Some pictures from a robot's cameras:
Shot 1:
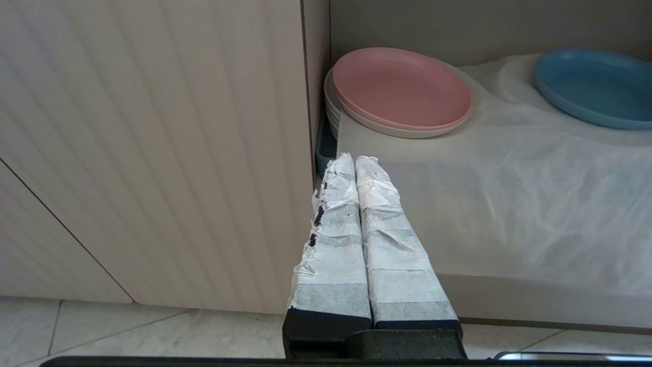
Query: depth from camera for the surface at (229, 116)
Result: approx. 36 cm
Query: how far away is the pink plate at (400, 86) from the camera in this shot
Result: approx. 51 cm
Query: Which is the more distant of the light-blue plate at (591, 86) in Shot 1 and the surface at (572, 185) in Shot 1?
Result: the light-blue plate at (591, 86) in Shot 1
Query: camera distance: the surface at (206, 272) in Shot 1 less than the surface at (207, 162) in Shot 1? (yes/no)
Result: no
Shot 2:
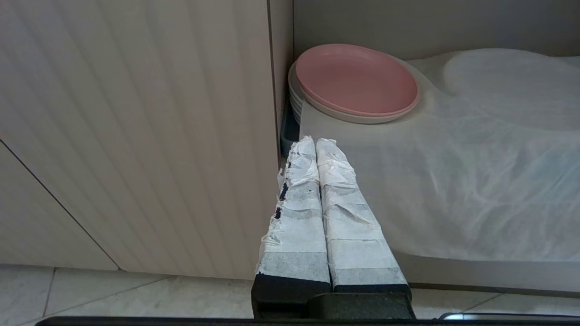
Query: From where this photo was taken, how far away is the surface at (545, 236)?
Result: approx. 51 cm
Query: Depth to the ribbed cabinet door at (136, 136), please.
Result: approx. 41 cm
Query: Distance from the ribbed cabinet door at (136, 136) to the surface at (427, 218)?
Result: approx. 47 cm
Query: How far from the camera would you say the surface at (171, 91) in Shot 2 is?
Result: approx. 35 cm
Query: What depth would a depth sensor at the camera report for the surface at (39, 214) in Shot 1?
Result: approx. 53 cm
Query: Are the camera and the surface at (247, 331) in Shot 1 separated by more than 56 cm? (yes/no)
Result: yes
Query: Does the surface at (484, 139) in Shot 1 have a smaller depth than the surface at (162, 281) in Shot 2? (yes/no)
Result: yes
